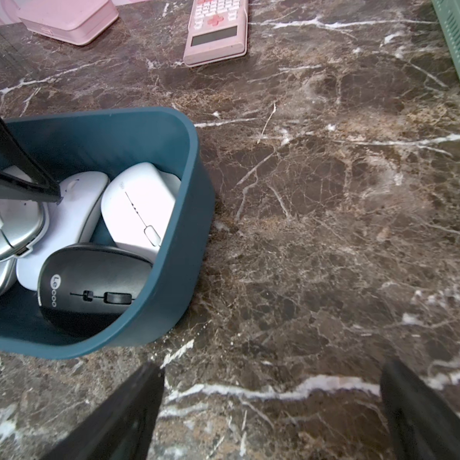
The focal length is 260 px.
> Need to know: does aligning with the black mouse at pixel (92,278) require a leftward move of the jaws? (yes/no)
Yes.
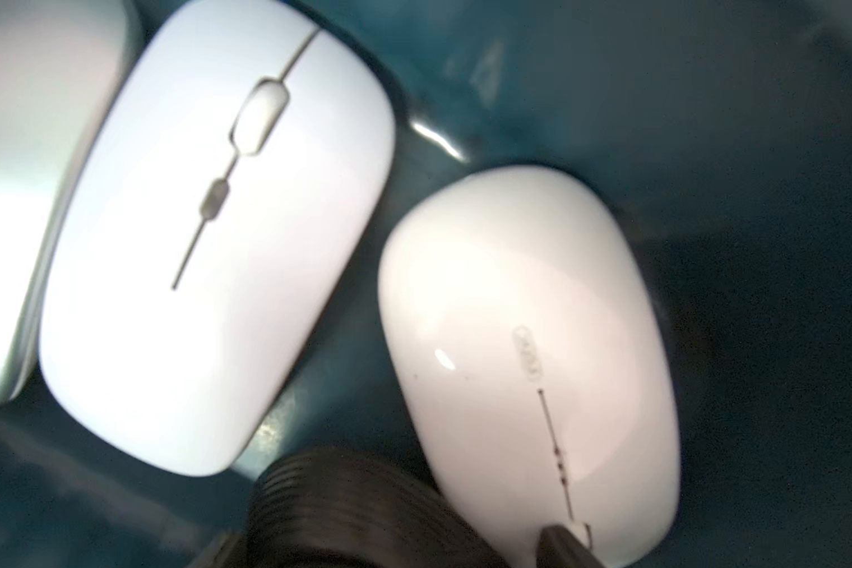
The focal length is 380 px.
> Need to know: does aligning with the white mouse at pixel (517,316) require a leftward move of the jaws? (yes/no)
No.
